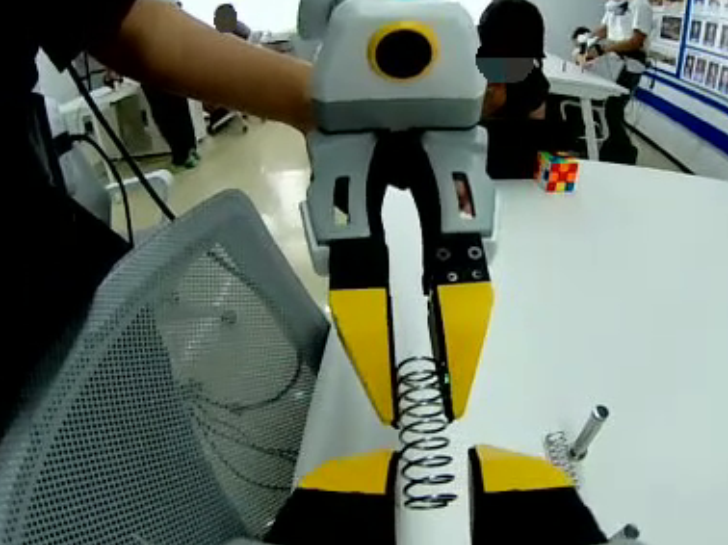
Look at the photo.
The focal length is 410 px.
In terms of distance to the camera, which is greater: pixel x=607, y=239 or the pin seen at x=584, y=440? pixel x=607, y=239
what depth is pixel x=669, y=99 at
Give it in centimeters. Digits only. 270.5
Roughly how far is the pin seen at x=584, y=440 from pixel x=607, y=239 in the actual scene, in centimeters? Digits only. 36.2
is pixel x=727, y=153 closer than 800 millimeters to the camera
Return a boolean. false
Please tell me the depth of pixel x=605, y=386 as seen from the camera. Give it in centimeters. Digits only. 30.6
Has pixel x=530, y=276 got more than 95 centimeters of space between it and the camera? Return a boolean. false
